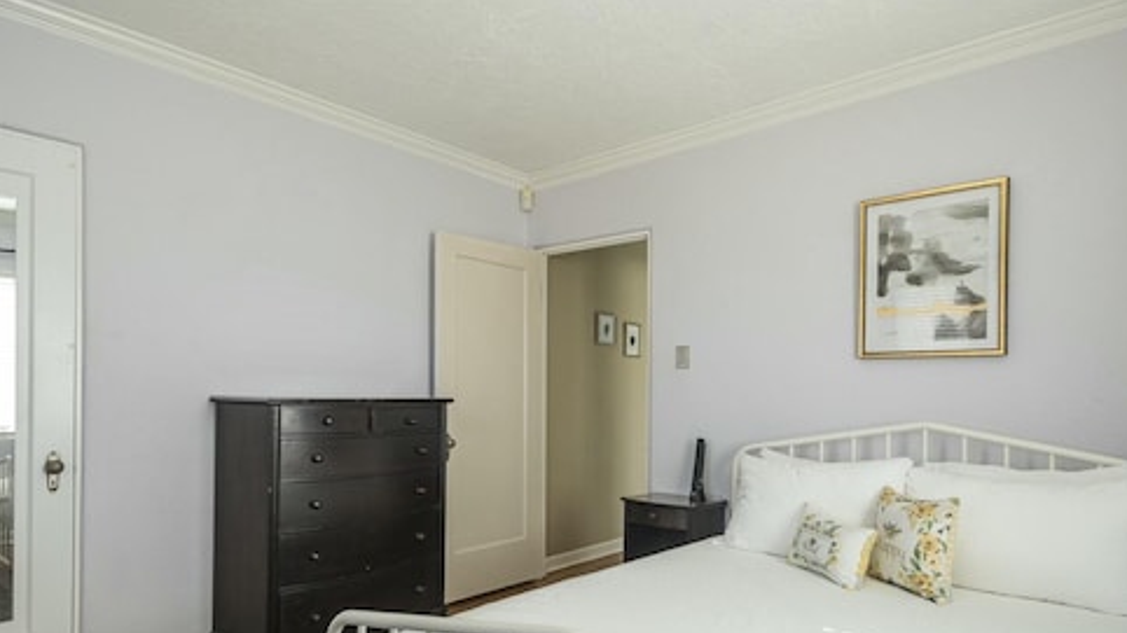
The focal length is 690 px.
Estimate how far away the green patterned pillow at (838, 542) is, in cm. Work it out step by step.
Opposite edges: (794, 536), (870, 562)
Actual span ≈ 27.8 cm
Span in pixels = sqrt((870 - 794)^2 + (562 - 536)^2) = 80 px
Distance from the camera = focal length * actual span / span in pixels = 690 * 27.8 / 80 = 239.8 cm
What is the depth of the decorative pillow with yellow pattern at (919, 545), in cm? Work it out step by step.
Opposite edges: (939, 498), (928, 600)
Actual span ≈ 33.4 cm
Span in pixels = sqrt((939 - 928)^2 + (600 - 498)^2) = 103 px
Distance from the camera = focal length * actual span / span in pixels = 690 * 33.4 / 103 = 223.7 cm
